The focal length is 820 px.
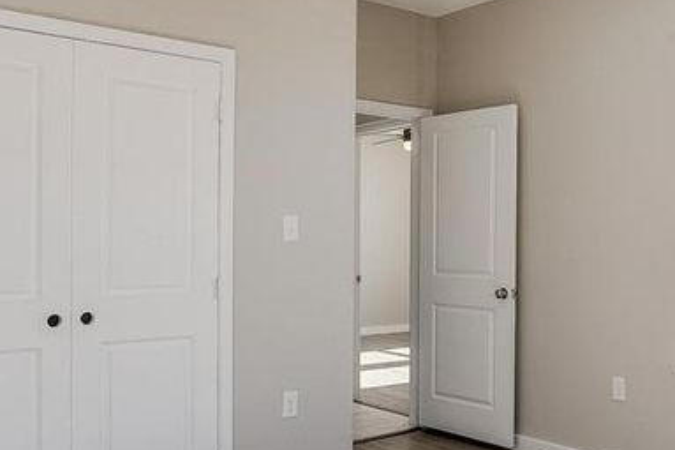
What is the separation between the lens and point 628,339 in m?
4.11

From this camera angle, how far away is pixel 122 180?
3626 mm

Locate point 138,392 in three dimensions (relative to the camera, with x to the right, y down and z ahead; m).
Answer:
(-0.81, 0.71, 3.64)

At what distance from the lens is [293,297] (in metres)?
4.04

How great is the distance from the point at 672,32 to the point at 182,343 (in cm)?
276

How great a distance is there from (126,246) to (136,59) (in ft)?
2.56

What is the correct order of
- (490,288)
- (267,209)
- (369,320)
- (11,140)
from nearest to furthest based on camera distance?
(11,140)
(267,209)
(490,288)
(369,320)

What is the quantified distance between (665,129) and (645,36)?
0.51 metres

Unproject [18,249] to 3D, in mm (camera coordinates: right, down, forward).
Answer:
(-1182, 100, 3388)

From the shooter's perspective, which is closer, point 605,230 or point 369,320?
point 605,230

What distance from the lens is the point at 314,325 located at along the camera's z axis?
13.4ft

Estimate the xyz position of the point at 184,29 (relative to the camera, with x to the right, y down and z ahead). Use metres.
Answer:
(-0.64, -0.85, 3.79)

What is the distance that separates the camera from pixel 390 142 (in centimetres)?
1045

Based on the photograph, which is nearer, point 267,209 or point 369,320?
point 267,209

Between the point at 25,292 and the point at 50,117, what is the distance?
68 cm

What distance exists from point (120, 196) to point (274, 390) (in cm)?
113

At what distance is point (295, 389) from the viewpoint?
403 cm

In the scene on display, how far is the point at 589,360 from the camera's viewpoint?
434 cm

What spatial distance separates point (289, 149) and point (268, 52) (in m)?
0.46

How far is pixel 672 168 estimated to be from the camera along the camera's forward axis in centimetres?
390

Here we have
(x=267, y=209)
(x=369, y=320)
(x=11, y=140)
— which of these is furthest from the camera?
(x=369, y=320)

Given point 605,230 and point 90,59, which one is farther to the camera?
point 605,230

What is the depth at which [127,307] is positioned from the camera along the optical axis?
363 cm
